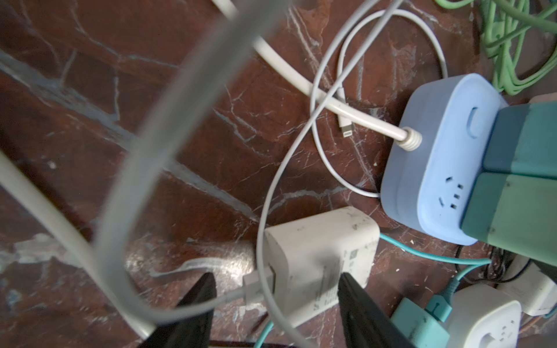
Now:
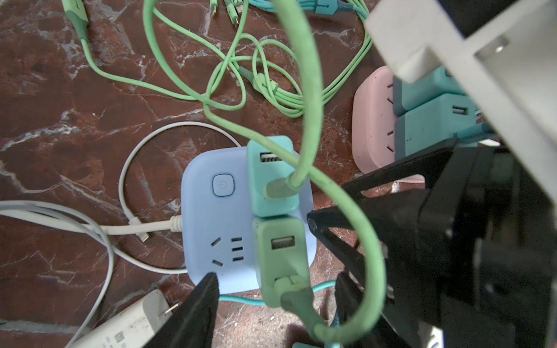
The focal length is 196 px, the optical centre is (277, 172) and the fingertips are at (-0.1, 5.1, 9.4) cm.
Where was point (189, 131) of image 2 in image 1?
[417, 36]
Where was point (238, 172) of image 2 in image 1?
[489, 120]
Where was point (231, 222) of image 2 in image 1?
[463, 167]
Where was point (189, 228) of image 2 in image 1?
[436, 151]
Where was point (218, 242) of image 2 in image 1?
[450, 181]
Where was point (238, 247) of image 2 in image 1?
[458, 195]
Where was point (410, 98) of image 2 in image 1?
out of view
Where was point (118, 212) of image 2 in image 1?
[324, 84]
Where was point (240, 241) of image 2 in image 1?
[461, 190]
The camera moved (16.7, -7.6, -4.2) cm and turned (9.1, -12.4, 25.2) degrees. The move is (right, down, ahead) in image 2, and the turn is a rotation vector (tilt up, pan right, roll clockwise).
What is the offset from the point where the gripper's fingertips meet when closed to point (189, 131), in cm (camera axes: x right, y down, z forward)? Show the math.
In image 1: (417, 36)
Lens distortion: small
Corrected for the turn = (417, 36) rotated by (-9.1, 12.4, -25.2) degrees = (395, 6)
Parallax in x = 395 - 189 = 206 px
Pixels from centre = 395 - 277 = 118 px
Depth = (focal length × move right - pixels from centre × move ahead) / parallax = (196 × 16.7 - 118 × (-4.2)) / 206 = (3273.2 - (-495.6)) / 206 = 3768.8 / 206 = 18.3 cm
Right of the camera ≈ -8.2 cm
Down from the camera ≈ -3.6 cm
From the fingertips = (right, down, depth) - fingertips = (-8.2, -3.6, 18.3) - (-0.1, 5.1, 9.4) = (-8.1, -8.7, 8.9) cm
Between the fingers? no
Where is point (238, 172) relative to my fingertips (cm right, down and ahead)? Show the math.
In image 1: (489, 120)
Lens distortion: small
Corrected for the turn = (489, 120) rotated by (-9.1, 12.4, -25.2) degrees = (534, 29)
Parallax in x = 534 - 238 = 296 px
Pixels from centre = 534 - 277 = 257 px
Depth = (focal length × move right - pixels from centre × move ahead) / parallax = (196 × 16.7 - 257 × (-4.2)) / 296 = (3273.2 - (-1079.4)) / 296 = 4352.6 / 296 = 14.7 cm
Right of the camera = (x - centre x) × depth / focal length = (238 - 277) × 14.7 / 196 = -2.9 cm
Down from the camera = (y - centre y) × depth / focal length = (172 - 172) × 14.7 / 196 = 0.0 cm
From the fingertips = (right, down, depth) - fingertips = (-2.9, 0.0, 14.7) - (-0.1, 5.1, 9.4) = (-2.8, -5.1, 5.3) cm
Between the fingers? no
